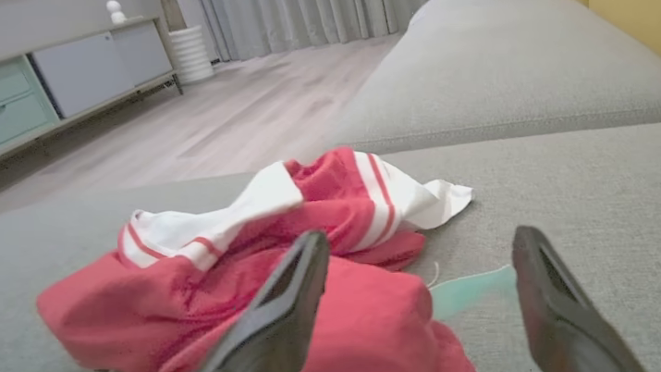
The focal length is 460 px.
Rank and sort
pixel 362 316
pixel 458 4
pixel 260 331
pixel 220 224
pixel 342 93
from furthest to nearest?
1. pixel 342 93
2. pixel 458 4
3. pixel 220 224
4. pixel 362 316
5. pixel 260 331

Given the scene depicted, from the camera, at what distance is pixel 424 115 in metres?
0.656

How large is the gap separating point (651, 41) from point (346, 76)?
1990 mm

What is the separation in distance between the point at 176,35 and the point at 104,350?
3.420 metres

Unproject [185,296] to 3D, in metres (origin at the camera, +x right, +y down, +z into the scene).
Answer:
(-0.066, 0.052, 0.224)

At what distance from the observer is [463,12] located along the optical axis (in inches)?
52.55

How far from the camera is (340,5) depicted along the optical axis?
12.315ft

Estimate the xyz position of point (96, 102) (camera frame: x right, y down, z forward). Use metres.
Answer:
(-1.190, -0.429, 2.612)

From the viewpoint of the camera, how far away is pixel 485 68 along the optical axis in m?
0.731

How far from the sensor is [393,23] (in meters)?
3.691

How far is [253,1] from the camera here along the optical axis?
3959 millimetres

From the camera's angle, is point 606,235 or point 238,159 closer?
point 606,235

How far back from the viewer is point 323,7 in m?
3.787

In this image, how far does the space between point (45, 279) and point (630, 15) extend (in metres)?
1.124

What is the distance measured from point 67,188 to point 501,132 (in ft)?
6.145

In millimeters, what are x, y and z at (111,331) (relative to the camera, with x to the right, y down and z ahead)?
(-103, 70, 234)

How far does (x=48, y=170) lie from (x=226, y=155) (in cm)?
96.1

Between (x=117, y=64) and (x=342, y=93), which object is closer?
(x=342, y=93)

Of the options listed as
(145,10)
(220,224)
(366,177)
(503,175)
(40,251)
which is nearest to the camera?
(220,224)

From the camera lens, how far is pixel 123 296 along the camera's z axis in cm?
23.2

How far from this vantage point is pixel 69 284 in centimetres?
25.4

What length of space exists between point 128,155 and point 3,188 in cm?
54.5

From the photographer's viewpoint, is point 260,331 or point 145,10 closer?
point 260,331
